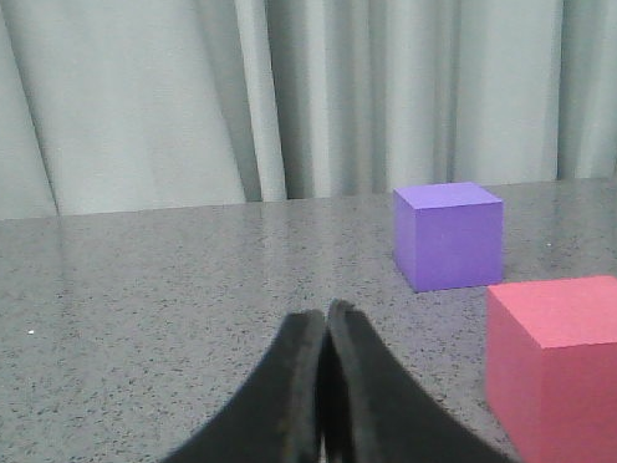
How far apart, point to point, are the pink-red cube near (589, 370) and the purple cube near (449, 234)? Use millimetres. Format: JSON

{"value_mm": 186}

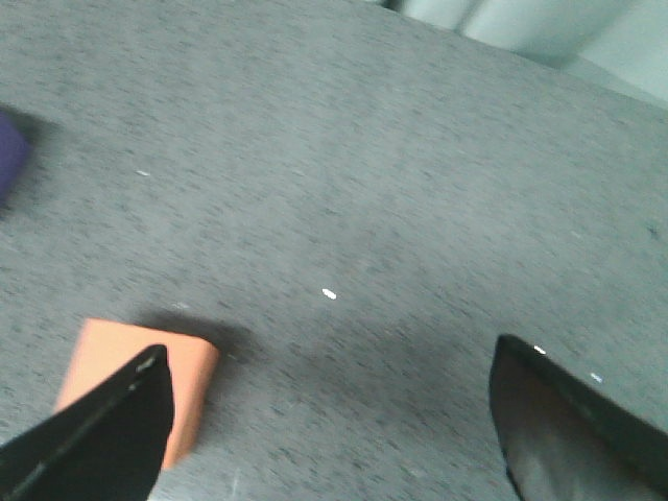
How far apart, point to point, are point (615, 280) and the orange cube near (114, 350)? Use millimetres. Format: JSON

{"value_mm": 329}

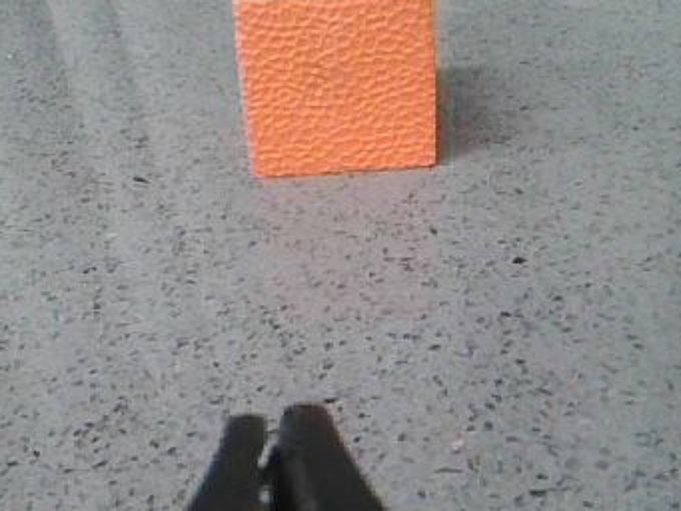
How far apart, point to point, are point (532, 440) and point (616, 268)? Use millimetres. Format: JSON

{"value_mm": 70}

